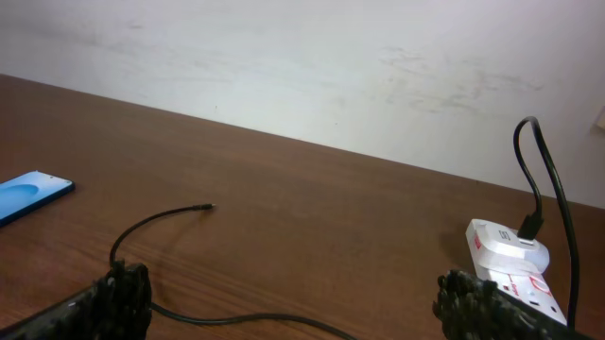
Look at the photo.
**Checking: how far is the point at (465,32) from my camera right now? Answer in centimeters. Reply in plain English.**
In camera coordinates, the point at (465,32) has a depth of 49.4 cm.

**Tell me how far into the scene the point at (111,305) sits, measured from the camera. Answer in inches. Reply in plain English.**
From the viewpoint of this photo, the point at (111,305) is 3.0 in away.

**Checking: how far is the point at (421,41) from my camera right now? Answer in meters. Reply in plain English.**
The depth of the point at (421,41) is 0.516 m.

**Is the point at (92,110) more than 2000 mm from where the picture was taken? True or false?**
False.

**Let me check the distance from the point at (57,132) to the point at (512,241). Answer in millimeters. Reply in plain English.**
The straight-line distance between the point at (57,132) and the point at (512,241) is 720 mm.

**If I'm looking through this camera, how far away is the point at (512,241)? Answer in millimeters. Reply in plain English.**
In camera coordinates, the point at (512,241) has a depth of 330 mm.

